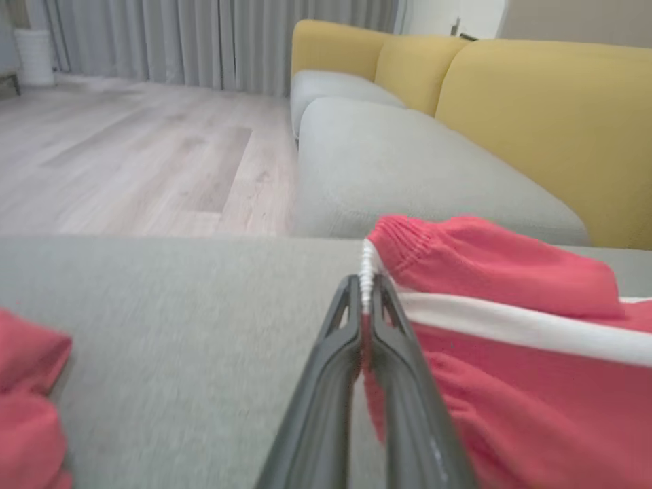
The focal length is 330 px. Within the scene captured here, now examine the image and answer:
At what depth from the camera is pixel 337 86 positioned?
1816 mm

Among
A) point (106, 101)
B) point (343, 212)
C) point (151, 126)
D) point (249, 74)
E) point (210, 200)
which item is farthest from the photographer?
point (249, 74)

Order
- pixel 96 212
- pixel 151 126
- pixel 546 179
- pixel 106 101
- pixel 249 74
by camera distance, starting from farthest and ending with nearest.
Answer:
pixel 249 74 > pixel 106 101 > pixel 151 126 > pixel 96 212 > pixel 546 179

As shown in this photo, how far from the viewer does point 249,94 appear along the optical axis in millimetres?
3284

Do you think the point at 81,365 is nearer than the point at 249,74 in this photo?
Yes

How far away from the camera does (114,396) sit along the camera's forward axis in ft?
0.626

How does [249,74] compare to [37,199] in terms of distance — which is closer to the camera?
[37,199]

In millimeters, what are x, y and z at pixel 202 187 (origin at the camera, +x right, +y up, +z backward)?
(-482, 226, -1384)

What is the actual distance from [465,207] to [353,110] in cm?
72.4

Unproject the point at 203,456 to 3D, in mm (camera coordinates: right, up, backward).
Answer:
(-61, -105, -165)

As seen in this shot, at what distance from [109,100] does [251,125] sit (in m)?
1.001

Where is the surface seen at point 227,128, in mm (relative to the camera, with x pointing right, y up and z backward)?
(-599, 710, -2144)

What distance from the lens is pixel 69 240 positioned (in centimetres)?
34.4

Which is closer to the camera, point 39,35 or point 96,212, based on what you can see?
point 96,212

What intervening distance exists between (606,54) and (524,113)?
0.766 feet

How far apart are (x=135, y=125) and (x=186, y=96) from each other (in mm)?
996

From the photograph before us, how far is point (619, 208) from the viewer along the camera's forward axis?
61.7 cm

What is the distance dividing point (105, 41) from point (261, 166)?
8.150ft

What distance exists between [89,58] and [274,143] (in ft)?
7.486

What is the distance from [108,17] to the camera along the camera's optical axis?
2.949 meters

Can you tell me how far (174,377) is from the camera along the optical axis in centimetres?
20.3

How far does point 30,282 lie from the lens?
0.912ft

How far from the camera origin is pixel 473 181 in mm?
654
